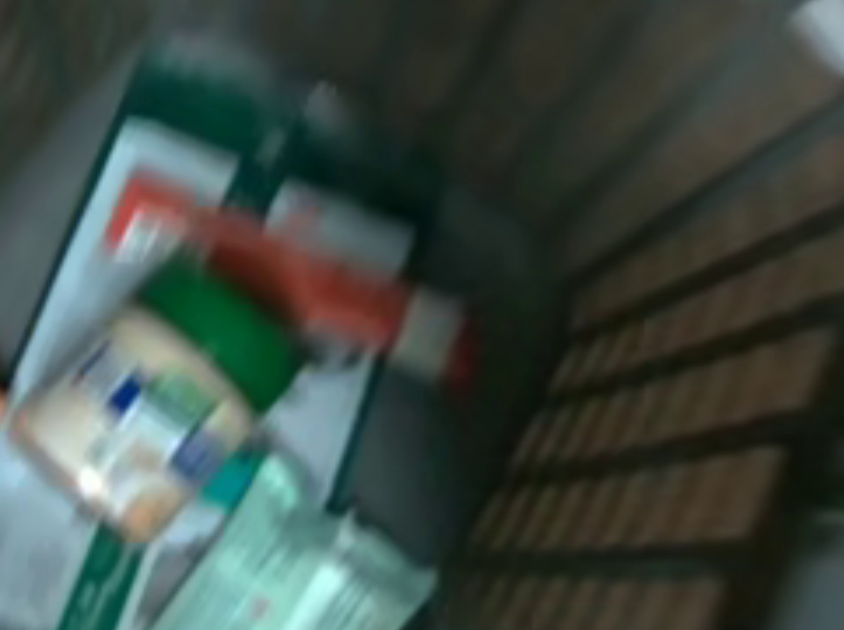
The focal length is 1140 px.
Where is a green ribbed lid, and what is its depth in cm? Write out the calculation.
Location: (204, 309)
Endpoints: (163, 267), (288, 385)
Size in the image = sqrt((288 - 163)^2 + (385 - 267)^2) = 172 px
Real size: about 6.2 cm
Distance = focal length * real size / size in the image = 1140 * 6.2 / 172 = 41.1 cm
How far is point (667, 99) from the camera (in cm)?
39.6
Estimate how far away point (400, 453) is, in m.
0.469
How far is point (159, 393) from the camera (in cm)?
38.5
